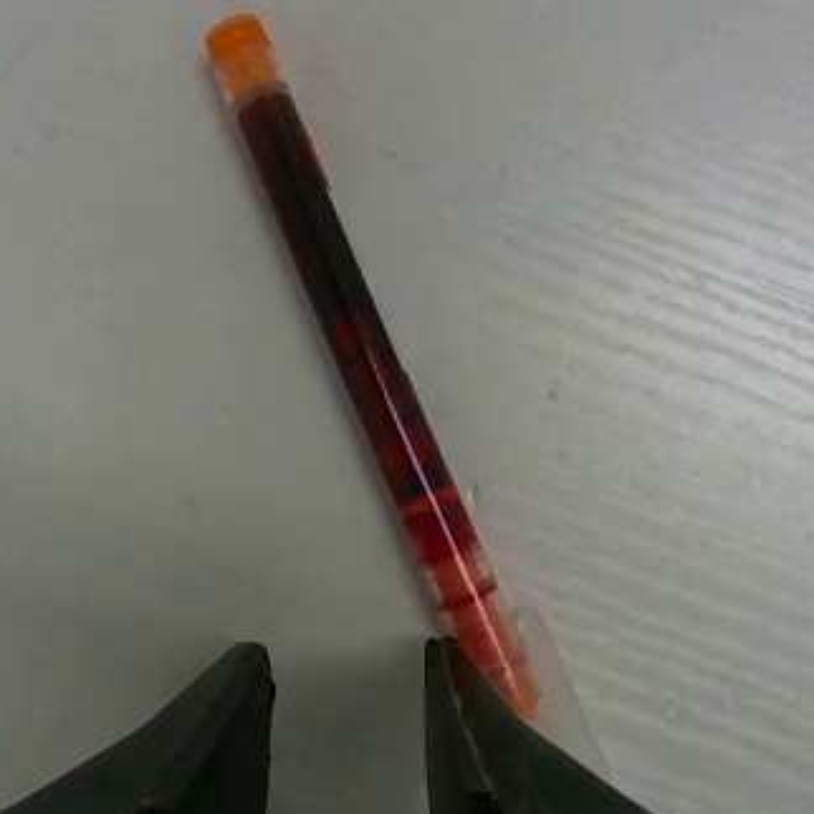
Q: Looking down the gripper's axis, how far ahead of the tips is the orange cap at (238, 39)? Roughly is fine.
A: 7 cm.
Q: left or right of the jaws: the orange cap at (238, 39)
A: Left.
